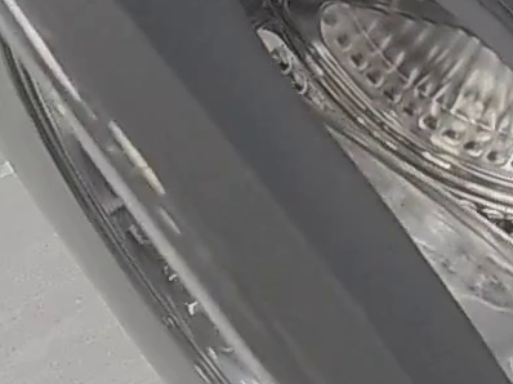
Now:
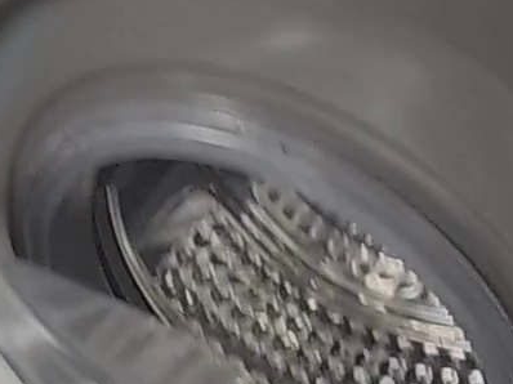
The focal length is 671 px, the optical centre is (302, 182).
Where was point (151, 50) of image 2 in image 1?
out of view
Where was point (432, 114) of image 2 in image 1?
out of view
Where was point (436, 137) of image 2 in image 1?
out of view
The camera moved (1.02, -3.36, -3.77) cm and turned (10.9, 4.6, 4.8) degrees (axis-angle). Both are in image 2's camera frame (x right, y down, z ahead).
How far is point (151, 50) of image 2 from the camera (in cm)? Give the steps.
Match in image 1: out of view, so can't triangulate
Depth by eye ≈ 27.0 cm
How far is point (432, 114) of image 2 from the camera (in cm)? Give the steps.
Match in image 1: out of view, so can't triangulate
Depth by eye ≈ 22.2 cm
